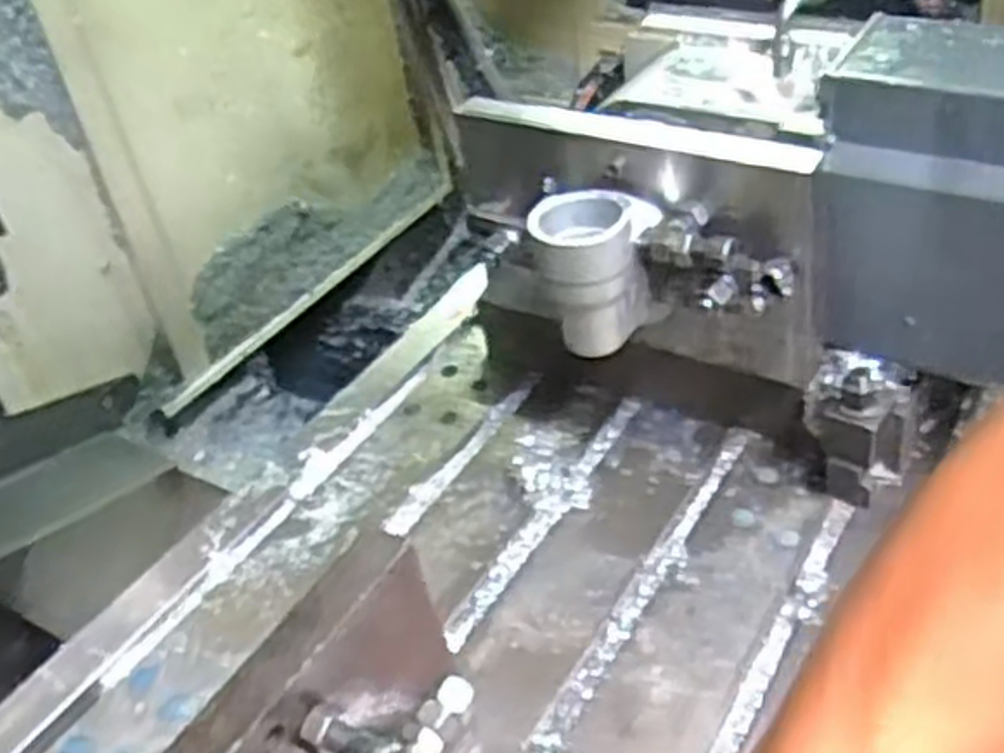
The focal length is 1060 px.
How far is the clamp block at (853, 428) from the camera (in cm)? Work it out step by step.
Edges: (859, 354), (859, 506)
True size ≈ 12.4 cm
Size in pixels = 506 - 354 = 152 px
Depth = focal length · true size / size in pixels = 1060 · 12.4 / 152 = 86.5 cm
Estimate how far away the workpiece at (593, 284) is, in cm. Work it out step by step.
Edges: (594, 188), (593, 359)
True size ≈ 12.9 cm
Size in pixels = √((594 - 593)² + (359 - 188)²) = 171 px
Depth = focal length · true size / size in pixels = 1060 · 12.9 / 171 = 80.0 cm
